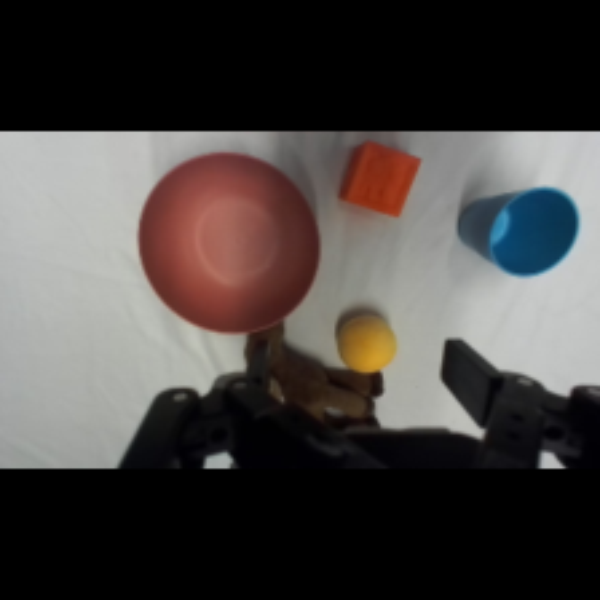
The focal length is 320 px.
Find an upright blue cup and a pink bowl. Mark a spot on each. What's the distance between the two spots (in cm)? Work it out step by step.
Upright blue cup: at (520, 231), depth ≈ 34.5 cm
Pink bowl: at (229, 242), depth ≈ 37.2 cm
Offset across the image ≈ 31.7 cm
Depth offset = 37.2 - 34.5 = 2.7 cm
Distance = √(offset across the image² + depth offset²) = √(31.7² + 2.7²) = 31.8 cm
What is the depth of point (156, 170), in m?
0.349
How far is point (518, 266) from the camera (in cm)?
32.1
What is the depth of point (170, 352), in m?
0.416
